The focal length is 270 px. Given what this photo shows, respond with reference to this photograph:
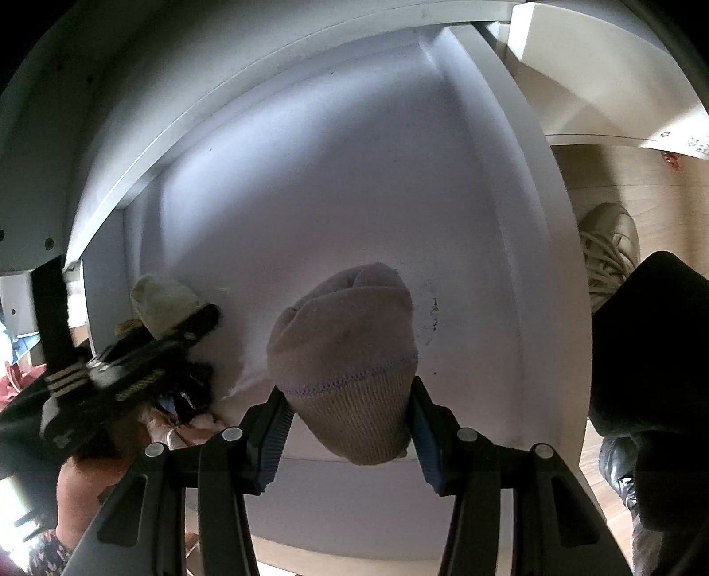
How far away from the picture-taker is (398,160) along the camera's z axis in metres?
0.174

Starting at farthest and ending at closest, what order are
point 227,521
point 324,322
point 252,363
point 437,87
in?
point 252,363
point 437,87
point 324,322
point 227,521

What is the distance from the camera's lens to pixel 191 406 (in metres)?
0.222

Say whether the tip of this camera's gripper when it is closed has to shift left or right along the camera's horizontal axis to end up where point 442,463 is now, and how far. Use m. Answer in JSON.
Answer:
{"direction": "right", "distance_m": 0.025}

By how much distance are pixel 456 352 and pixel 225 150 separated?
0.900ft

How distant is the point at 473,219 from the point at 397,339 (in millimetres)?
123

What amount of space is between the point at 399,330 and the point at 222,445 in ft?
0.219

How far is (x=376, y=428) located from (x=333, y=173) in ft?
0.584

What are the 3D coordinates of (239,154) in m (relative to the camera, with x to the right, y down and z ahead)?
(-0.102, -0.146, 0.214)

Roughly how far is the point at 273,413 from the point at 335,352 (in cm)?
3.0

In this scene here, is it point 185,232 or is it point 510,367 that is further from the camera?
point 185,232

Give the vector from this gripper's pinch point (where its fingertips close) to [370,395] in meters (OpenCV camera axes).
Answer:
(0.006, -0.009, -0.046)

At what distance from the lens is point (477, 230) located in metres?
0.163

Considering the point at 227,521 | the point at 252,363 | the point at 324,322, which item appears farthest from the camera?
the point at 252,363

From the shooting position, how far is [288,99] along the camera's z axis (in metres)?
0.193

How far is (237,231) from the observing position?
0.730ft

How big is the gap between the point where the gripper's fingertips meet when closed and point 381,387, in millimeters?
48

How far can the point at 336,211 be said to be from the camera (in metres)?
0.193

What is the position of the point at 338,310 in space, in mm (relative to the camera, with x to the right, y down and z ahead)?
(-3, 1, 84)

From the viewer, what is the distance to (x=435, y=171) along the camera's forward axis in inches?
6.58

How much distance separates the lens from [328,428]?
8.8cm

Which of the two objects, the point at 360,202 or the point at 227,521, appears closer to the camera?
the point at 227,521

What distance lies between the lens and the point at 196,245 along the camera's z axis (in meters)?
0.239

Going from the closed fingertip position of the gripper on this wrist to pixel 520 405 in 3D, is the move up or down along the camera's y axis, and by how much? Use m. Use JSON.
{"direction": "down", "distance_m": 0.034}

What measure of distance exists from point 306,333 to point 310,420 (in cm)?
3.2

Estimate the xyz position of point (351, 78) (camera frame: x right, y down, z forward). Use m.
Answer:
(0.003, -0.199, 0.174)
